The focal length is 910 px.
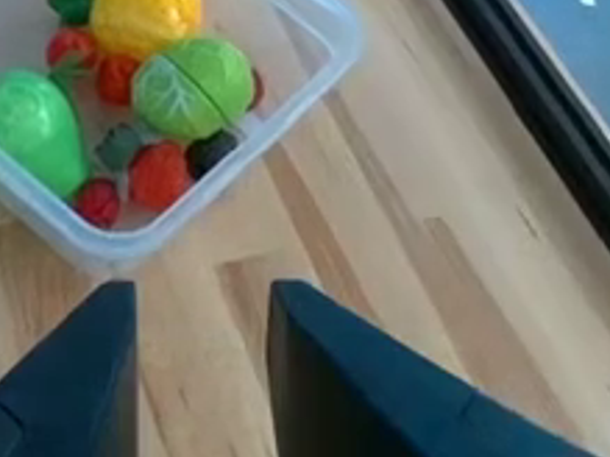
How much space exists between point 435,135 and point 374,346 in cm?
40.1

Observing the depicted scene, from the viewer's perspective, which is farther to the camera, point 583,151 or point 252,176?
point 583,151

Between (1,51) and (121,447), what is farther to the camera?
(1,51)

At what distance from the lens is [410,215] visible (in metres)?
0.450

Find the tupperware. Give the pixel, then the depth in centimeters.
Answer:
(318, 15), 40.6 centimeters

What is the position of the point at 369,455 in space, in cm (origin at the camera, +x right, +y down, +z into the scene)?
(0.5, 1.8, 7.6)

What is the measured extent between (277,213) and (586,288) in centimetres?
14.8

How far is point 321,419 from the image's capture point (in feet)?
0.285

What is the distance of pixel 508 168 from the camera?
1.584 ft

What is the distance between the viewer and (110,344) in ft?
0.279

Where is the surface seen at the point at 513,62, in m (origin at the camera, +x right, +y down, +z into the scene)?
(0.107, -0.088, 0.503)

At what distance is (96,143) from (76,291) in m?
0.071

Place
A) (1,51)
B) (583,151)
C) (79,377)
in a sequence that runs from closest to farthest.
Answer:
(79,377) < (1,51) < (583,151)

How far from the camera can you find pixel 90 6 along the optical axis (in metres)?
0.417

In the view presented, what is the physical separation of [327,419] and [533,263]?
1.263 feet

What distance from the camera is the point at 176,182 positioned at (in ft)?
1.265

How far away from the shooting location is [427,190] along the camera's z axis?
461 mm

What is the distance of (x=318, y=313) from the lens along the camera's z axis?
98mm
